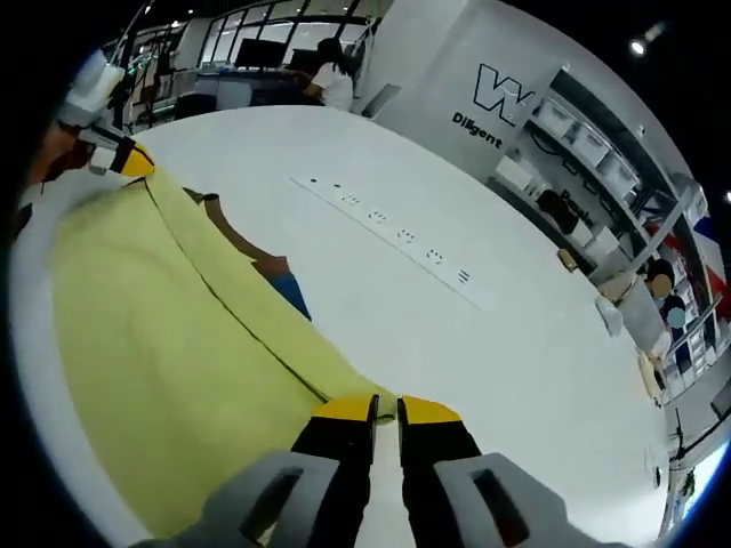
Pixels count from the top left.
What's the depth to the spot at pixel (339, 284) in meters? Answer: Roughly 0.198 m from the viewpoint.
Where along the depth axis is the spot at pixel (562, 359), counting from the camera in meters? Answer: That's 0.257 m.
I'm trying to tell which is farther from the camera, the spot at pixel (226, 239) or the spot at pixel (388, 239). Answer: The spot at pixel (388, 239), I'd say.
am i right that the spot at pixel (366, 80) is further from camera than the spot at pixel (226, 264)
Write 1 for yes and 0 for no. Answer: 1
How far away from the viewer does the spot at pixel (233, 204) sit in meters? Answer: The depth is 0.211 m.
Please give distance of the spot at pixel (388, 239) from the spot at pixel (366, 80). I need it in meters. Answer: Somewhere around 2.423 m.
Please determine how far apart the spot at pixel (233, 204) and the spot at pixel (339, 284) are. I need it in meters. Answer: The distance is about 0.148 m.
